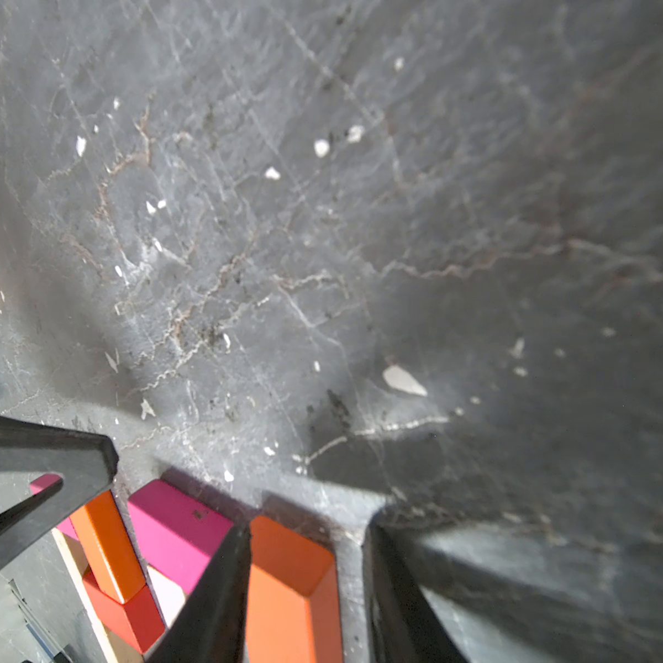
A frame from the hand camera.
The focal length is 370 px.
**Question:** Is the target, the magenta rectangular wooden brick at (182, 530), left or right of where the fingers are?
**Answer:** Left, judging by the image.

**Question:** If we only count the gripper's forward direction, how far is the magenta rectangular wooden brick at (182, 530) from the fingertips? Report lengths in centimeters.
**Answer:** Looks like 2.6 cm.

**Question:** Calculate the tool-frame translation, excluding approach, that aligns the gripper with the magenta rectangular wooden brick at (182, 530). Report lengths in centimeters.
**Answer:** Move 4.7 cm left and 3.0 cm down.

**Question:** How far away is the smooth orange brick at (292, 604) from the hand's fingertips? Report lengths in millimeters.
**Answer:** Around 20 mm, I'd say.

